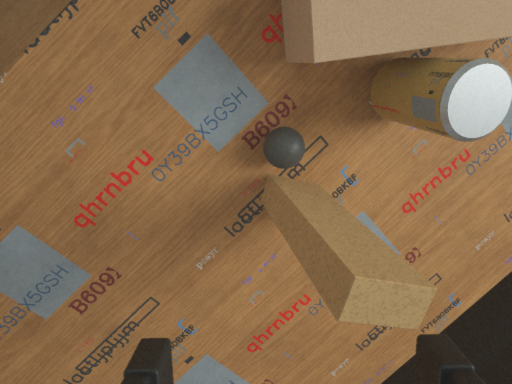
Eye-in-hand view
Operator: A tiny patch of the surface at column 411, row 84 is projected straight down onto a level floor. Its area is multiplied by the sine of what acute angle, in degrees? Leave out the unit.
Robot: 0
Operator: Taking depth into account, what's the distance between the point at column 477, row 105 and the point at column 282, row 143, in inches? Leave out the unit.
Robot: 6.5
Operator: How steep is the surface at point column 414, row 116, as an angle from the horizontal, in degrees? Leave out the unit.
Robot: 90
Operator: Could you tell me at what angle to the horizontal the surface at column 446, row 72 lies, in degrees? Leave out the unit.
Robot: 90
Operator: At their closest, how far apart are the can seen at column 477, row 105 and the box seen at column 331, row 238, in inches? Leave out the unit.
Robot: 4.0
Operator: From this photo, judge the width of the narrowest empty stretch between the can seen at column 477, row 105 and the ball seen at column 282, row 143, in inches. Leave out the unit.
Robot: 3.5
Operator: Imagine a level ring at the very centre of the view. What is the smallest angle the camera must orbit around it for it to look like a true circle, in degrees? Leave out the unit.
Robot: 23
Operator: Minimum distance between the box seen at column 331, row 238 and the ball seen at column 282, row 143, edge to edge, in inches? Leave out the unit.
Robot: 0.5
